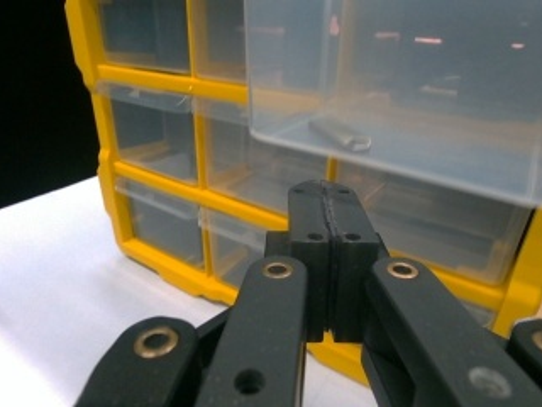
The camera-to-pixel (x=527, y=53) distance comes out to 0.15 m.
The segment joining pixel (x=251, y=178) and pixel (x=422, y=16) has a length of 0.17 m.
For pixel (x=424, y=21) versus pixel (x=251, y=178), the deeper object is pixel (x=251, y=178).
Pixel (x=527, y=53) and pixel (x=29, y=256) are 0.50 m apart.
